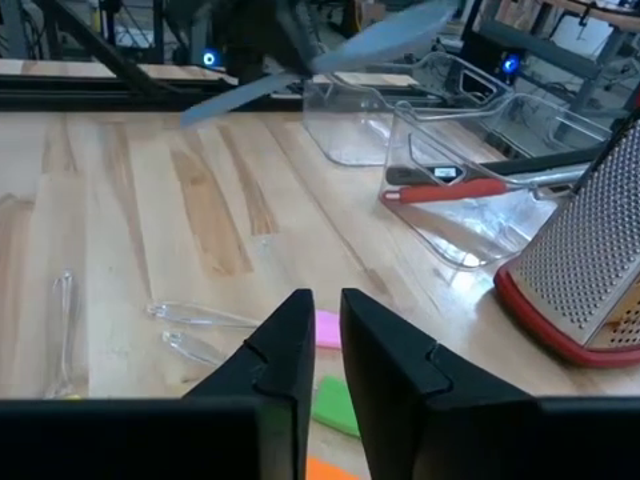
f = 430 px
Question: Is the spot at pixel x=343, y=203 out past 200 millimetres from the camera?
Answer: yes

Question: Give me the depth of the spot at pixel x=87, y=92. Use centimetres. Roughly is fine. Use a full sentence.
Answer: Measured from the camera, the spot at pixel x=87, y=92 is 55 centimetres away.

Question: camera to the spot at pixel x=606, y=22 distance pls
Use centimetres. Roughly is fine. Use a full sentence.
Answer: The distance between the lens and the spot at pixel x=606, y=22 is 287 centimetres.

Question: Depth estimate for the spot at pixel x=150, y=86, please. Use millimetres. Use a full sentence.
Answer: In this image, the depth of the spot at pixel x=150, y=86 is roughly 563 millimetres.

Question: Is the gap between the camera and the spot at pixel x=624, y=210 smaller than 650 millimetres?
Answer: yes

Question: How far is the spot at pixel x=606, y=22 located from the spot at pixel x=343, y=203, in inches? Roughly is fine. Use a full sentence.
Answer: Measured in 3D, the distance from the spot at pixel x=606, y=22 to the spot at pixel x=343, y=203 is 129 inches.

